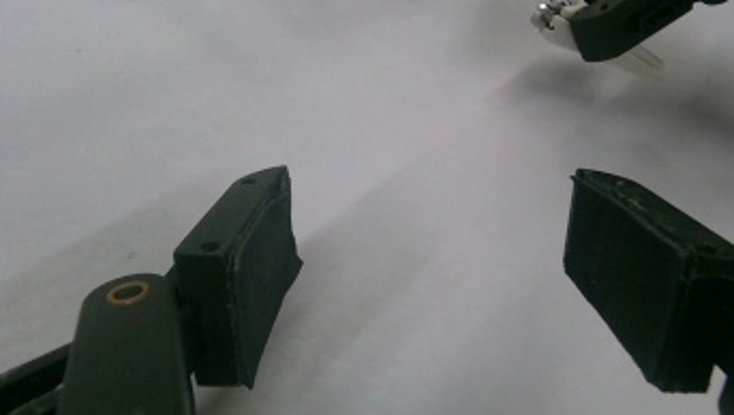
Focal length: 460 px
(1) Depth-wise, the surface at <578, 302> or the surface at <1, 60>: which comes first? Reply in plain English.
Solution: The surface at <1, 60> is closer to the camera.
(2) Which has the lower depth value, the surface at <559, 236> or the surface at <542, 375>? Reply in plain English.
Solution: The surface at <542, 375> is closer to the camera.
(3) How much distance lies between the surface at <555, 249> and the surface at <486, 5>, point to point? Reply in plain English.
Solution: Roughly 5.1 in in a straight line.
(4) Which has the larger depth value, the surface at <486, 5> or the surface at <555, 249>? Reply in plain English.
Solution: The surface at <486, 5>, by depth.
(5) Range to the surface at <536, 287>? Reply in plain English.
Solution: I'd estimate 5.9 in.
